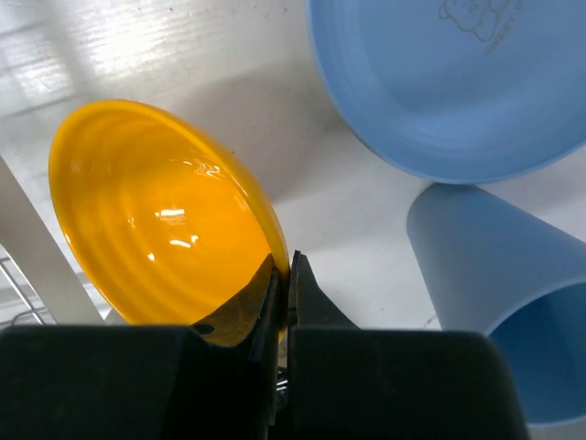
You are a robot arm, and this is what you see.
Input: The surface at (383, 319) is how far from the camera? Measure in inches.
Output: 12 in
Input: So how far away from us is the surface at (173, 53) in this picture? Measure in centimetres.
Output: 21 cm
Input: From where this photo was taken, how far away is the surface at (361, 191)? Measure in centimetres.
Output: 25 cm
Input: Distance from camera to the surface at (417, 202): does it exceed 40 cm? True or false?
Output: False
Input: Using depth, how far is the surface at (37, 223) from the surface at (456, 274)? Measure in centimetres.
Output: 22 cm
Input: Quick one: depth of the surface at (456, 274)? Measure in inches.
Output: 7 in
